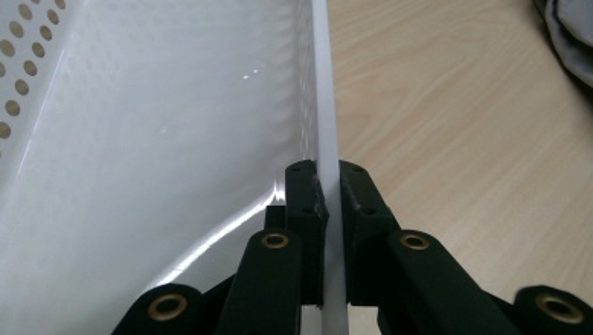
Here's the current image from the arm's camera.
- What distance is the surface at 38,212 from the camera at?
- ~18.2 cm
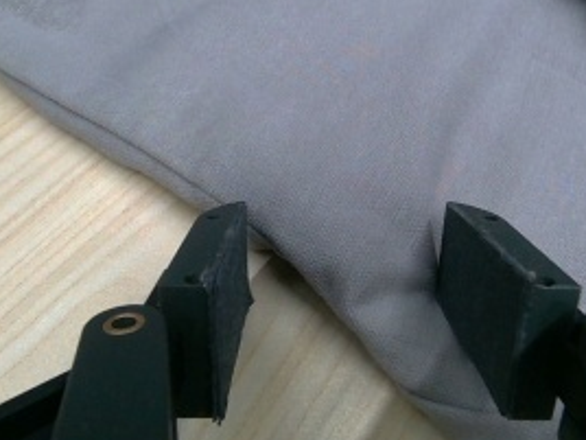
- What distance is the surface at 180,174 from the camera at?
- ~10.9 cm
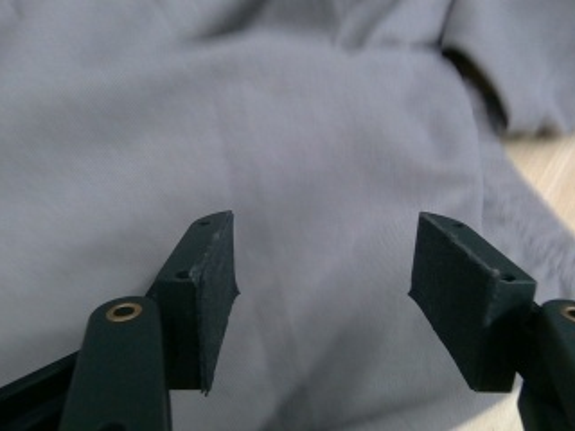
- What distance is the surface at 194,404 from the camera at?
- ~9.9 cm
